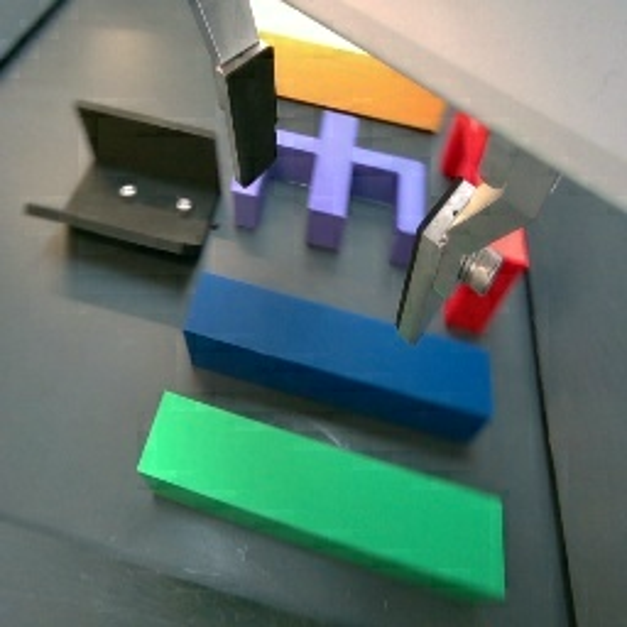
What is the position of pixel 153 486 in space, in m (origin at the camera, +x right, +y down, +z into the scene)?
(-0.090, 0.076, 0.223)

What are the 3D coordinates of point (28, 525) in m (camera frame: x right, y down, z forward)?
(-0.164, 0.094, 0.223)

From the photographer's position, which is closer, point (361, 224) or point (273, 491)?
point (273, 491)

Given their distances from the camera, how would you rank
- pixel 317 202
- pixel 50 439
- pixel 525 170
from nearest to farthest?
pixel 525 170 → pixel 50 439 → pixel 317 202

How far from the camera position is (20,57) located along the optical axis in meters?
0.41

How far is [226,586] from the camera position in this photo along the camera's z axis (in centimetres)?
21.8

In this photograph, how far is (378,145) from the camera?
1.285 feet

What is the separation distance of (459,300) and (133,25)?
17.35 inches

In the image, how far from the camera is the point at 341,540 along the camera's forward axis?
198 millimetres

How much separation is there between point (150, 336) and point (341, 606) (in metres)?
0.19

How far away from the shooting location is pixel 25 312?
282mm

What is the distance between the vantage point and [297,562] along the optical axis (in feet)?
0.74

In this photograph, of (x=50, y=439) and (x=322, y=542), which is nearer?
(x=322, y=542)

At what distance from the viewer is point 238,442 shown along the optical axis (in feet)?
0.71

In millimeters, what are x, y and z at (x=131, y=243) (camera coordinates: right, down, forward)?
(-145, -43, 315)

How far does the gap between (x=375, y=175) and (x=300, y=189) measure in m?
0.07

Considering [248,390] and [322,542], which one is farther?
[248,390]

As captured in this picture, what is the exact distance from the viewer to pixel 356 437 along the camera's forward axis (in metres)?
0.26

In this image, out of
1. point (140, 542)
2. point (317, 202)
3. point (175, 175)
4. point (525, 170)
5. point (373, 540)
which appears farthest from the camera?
point (175, 175)

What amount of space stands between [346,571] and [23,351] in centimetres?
24.8

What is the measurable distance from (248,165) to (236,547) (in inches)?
6.58

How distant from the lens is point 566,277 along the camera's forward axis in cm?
30.0

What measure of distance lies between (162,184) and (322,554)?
0.856ft
